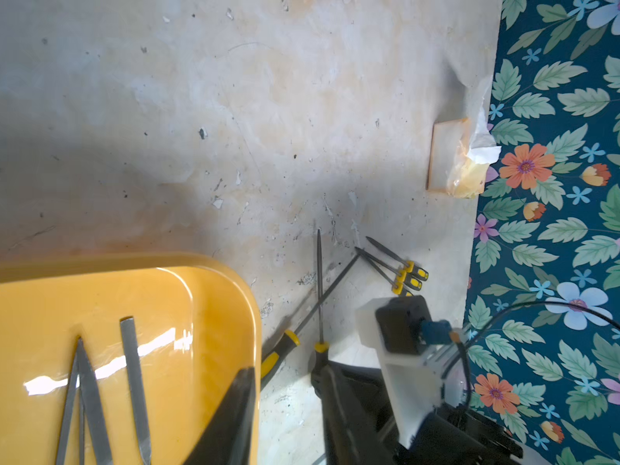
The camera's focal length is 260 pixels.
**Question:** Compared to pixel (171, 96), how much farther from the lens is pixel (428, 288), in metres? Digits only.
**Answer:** 0.313

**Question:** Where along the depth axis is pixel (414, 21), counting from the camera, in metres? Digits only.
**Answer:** 0.346

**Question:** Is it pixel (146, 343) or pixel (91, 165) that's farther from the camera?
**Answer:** pixel (146, 343)

